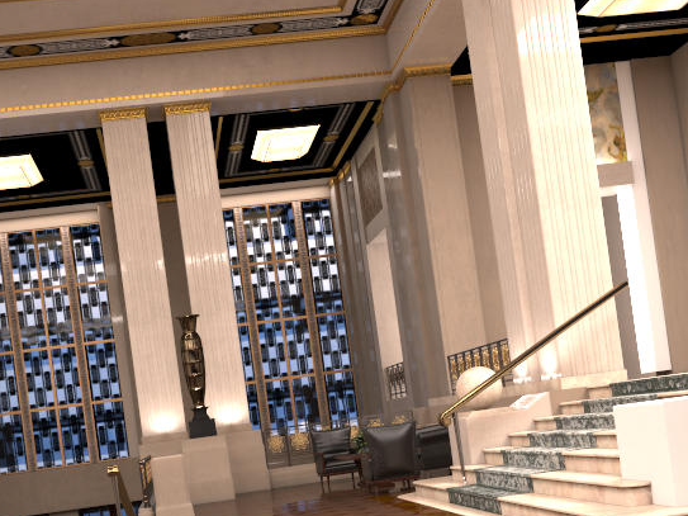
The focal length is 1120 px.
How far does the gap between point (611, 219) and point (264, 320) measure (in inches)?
313

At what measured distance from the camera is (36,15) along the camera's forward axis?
16596 millimetres

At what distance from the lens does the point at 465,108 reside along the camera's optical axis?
19.2 meters

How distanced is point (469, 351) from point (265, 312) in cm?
862

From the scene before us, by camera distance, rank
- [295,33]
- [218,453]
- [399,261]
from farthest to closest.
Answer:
[399,261] > [295,33] > [218,453]

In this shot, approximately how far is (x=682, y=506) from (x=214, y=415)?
38.1 feet

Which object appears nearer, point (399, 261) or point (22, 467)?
point (399, 261)

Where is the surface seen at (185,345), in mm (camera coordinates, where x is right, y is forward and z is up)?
(-2352, 16471, -1294)

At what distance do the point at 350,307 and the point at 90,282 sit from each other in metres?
5.86

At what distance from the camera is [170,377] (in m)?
17.7

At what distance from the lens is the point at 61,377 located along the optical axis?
80.7 ft

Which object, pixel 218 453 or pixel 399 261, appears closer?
pixel 218 453

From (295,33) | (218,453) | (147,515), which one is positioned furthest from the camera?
(295,33)

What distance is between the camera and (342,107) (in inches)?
812

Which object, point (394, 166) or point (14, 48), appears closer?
point (14, 48)

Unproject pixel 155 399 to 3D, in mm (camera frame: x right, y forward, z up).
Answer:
(-3021, 17632, -2259)

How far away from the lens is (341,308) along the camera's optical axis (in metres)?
25.8

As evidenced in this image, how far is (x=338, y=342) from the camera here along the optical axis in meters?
25.7

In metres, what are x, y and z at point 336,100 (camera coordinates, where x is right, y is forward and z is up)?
(-0.14, 19.59, 2.64)

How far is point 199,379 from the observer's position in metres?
16.4

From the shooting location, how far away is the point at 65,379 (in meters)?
24.6

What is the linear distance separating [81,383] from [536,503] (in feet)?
59.0

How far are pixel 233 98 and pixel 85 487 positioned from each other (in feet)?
31.5
